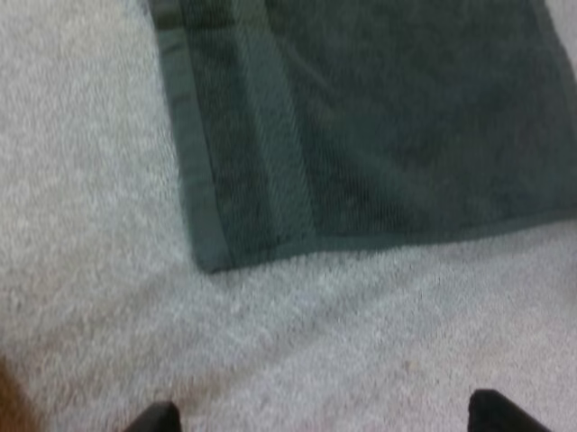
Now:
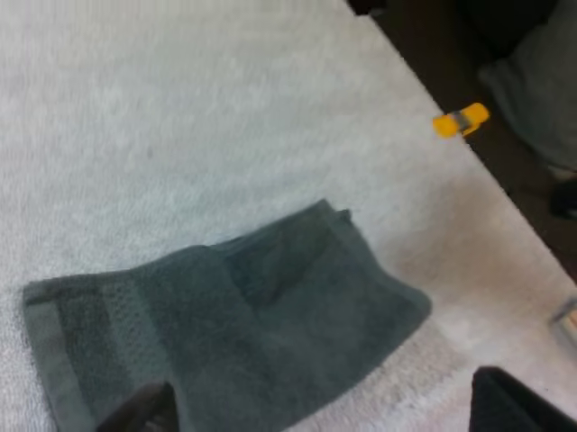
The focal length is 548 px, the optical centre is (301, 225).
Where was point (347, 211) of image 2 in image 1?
out of view
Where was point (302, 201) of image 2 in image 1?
out of view
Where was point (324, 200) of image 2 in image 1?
out of view
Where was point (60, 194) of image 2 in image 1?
out of view
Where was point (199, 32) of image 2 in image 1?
out of view
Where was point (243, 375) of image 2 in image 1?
[368, 98]
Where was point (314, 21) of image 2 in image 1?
out of view
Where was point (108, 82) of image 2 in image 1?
out of view
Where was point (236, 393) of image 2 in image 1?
[361, 115]
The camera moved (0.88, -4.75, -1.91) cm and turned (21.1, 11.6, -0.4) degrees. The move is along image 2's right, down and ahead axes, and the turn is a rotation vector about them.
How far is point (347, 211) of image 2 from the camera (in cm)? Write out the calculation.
In image 1: out of view, so can't triangulate
Estimated depth ≈ 48.4 cm
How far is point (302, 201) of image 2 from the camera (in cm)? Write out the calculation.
In image 1: out of view, so can't triangulate
Estimated depth ≈ 46.7 cm
